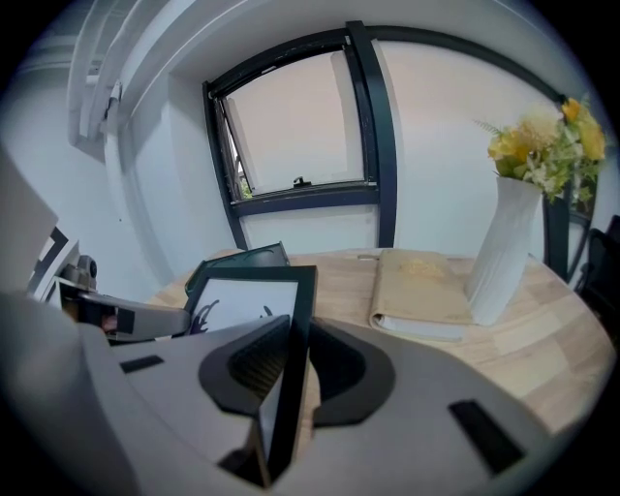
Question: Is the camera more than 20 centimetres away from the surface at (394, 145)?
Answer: Yes

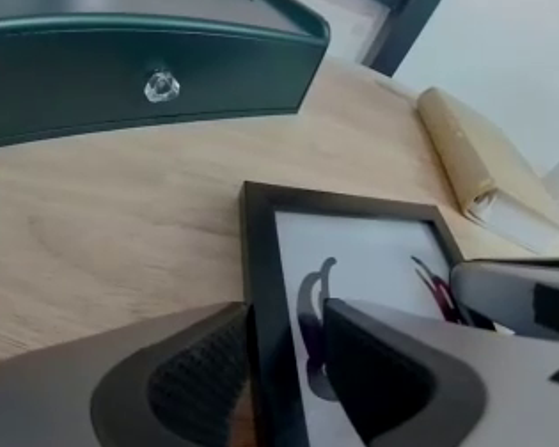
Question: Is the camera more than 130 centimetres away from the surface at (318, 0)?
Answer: No

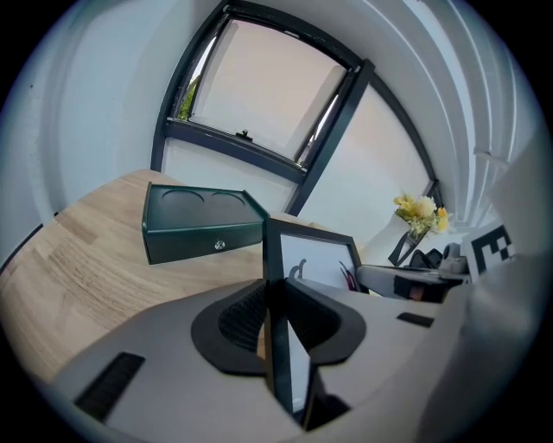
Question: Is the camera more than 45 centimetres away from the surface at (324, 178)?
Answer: Yes

